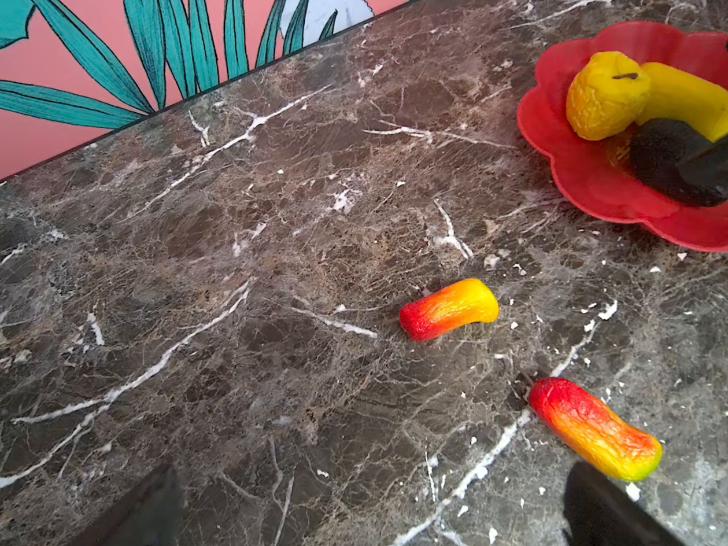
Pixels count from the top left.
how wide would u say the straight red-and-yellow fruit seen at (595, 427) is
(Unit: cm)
4
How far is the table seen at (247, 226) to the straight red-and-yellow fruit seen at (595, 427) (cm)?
35
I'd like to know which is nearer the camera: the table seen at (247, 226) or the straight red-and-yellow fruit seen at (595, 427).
straight red-and-yellow fruit
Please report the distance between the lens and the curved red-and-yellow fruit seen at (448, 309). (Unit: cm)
32
